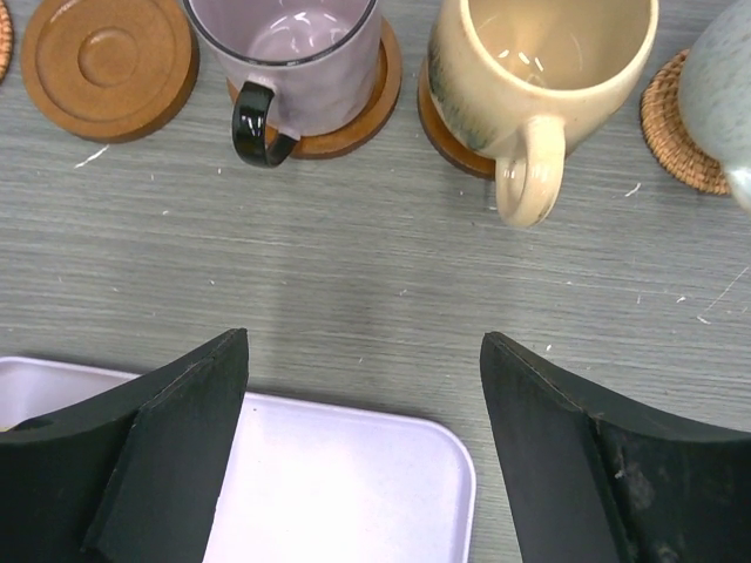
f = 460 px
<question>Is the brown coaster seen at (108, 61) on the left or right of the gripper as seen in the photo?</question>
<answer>left</answer>
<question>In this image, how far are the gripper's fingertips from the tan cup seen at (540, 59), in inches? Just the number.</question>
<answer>7.7</answer>
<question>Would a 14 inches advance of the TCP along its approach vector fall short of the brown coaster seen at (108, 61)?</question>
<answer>no</answer>
